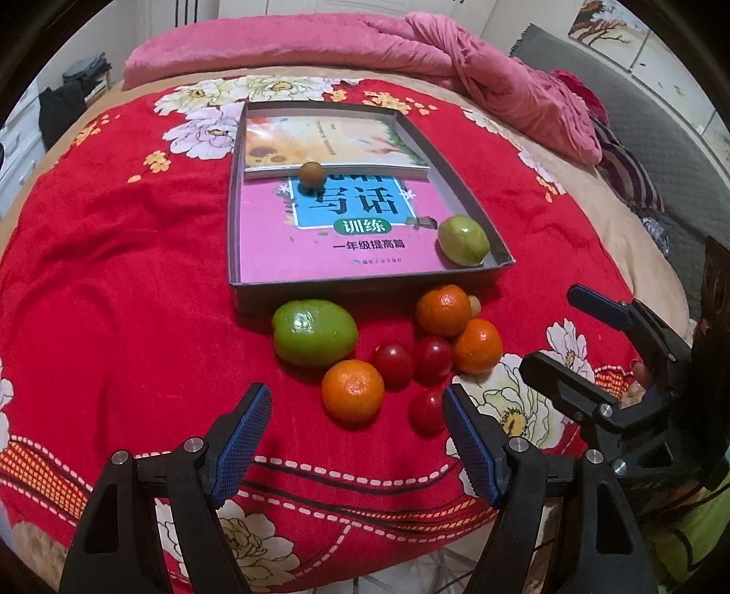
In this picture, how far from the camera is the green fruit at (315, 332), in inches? 6.2 inches
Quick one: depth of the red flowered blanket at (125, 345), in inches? 5.6 inches
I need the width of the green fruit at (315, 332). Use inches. 2.0 inches
